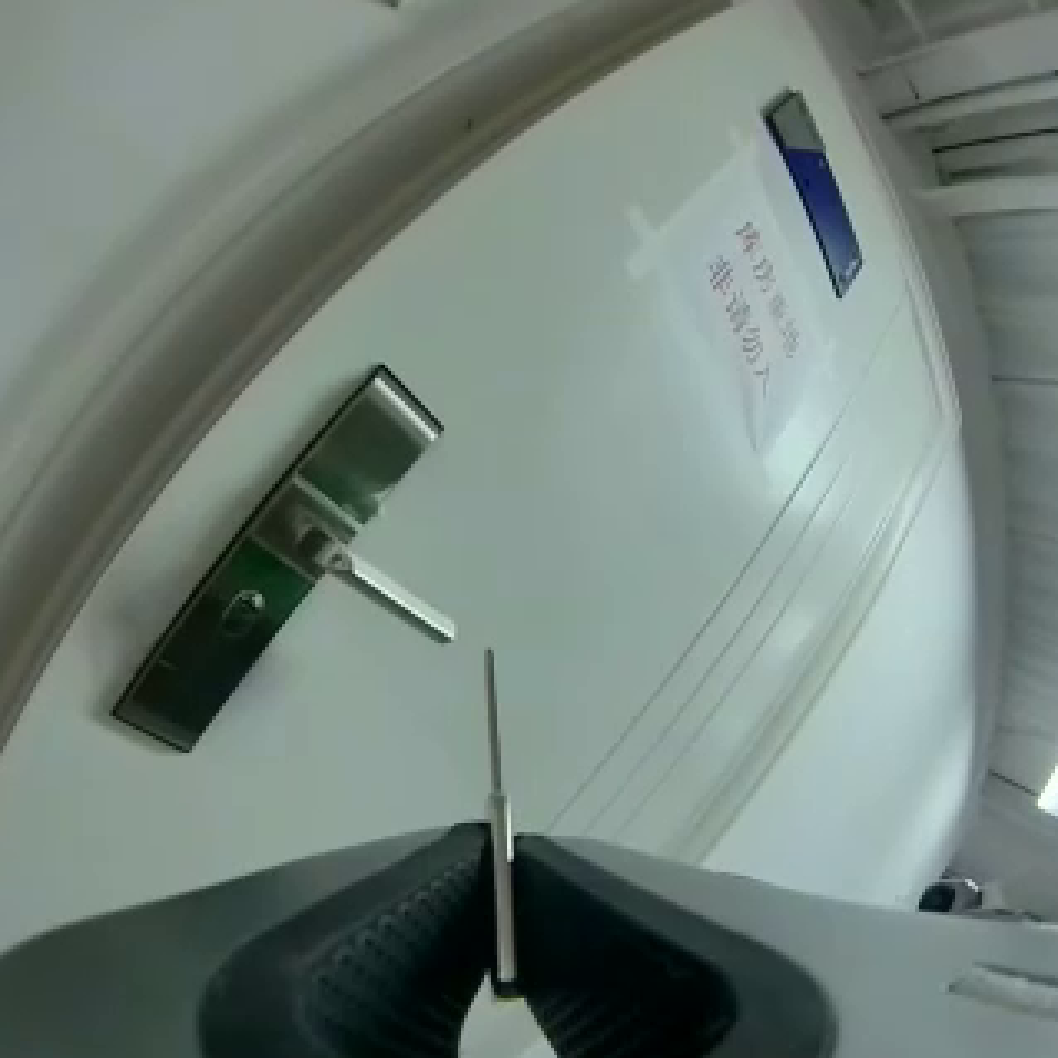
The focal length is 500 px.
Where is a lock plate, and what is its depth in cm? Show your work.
Location: (273, 572)
Edge pixels: (236, 531), (311, 591)
Apparent span = sqrt((311 - 236)^2 + (591 - 531)^2) = 96 px
True span: about 6.7 cm
Distance from the camera = focal length * true span / apparent span = 500 * 6.7 / 96 = 34.9 cm
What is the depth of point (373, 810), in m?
0.450
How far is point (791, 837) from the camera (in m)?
0.984
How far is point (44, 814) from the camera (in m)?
0.309
